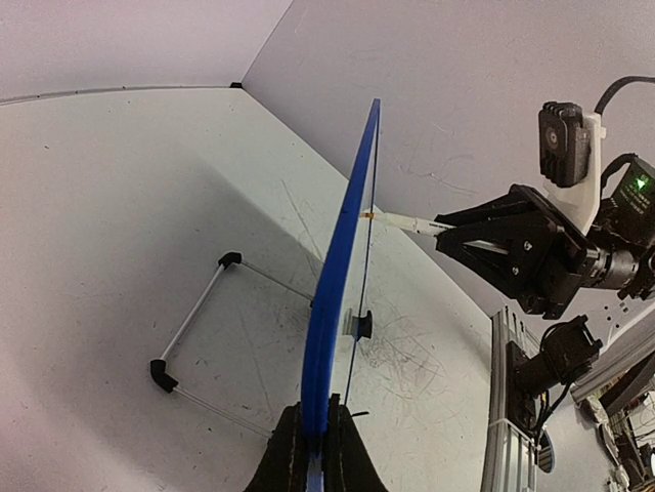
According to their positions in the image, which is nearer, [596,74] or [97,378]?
[97,378]

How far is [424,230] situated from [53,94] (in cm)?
50.5

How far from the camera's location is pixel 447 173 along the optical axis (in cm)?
60.9

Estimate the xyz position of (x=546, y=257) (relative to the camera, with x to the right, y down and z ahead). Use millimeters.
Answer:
(160, 13, 209)

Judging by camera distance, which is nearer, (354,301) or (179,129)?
(354,301)

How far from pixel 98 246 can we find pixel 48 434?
0.529 feet

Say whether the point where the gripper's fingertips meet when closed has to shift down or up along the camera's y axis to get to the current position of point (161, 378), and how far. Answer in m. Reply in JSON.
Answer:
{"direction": "down", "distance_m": 0.045}

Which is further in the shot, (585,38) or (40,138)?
(585,38)

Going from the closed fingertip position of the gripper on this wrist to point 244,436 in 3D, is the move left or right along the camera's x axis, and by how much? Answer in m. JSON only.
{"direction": "left", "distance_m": 0.055}

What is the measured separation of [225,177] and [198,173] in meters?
0.039

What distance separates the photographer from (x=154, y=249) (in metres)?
0.292

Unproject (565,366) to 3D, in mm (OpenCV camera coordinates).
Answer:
(364, 187, 402)

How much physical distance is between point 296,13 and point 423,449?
30.83 inches

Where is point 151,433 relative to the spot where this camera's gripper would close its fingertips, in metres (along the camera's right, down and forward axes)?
(-0.110, 0.075, 0.094)

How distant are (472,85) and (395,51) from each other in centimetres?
15.6

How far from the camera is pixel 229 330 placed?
284mm

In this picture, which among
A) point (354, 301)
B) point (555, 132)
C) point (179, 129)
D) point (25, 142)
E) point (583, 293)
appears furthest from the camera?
point (583, 293)

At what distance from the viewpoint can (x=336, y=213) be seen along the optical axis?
54.0cm

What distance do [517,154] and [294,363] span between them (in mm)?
521

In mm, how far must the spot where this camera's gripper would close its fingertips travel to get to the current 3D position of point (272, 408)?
185

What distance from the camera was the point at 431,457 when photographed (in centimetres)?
30.2

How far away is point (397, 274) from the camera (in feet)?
1.719

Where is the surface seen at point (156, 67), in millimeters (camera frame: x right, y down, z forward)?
(-279, -295, 504)

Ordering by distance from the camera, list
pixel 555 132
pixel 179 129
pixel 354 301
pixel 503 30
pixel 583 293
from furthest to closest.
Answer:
pixel 583 293 → pixel 503 30 → pixel 179 129 → pixel 354 301 → pixel 555 132

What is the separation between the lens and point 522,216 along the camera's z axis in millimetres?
214

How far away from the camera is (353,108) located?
64.8 cm

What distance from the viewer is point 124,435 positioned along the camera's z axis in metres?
0.175
